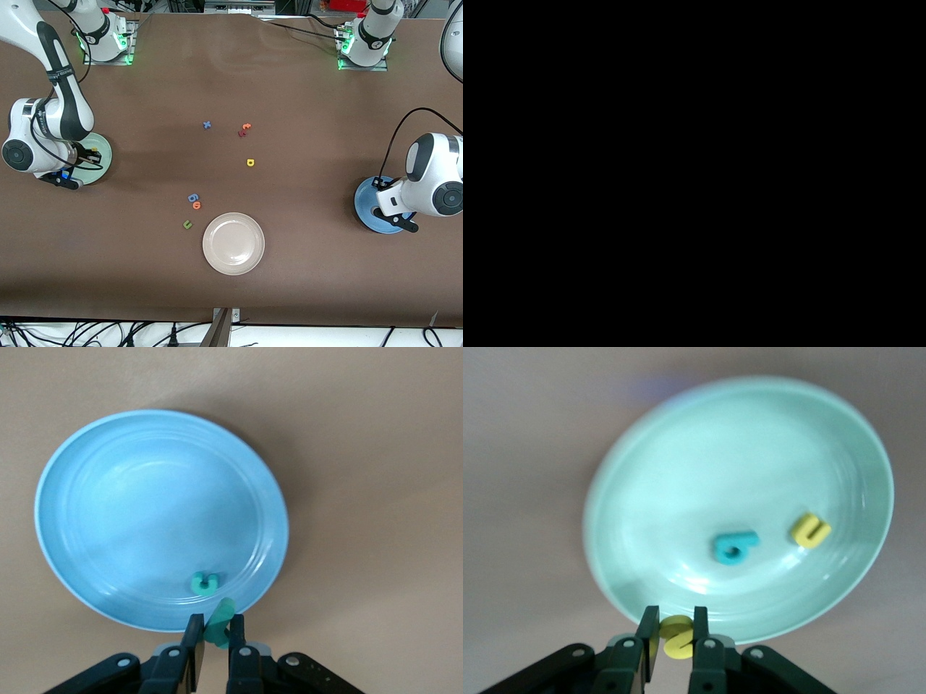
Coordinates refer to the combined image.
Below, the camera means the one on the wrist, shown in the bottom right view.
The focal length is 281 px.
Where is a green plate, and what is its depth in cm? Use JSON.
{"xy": [680, 442], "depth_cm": 16.4}
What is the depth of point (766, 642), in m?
0.277
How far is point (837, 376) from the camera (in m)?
0.161
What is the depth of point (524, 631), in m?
0.238
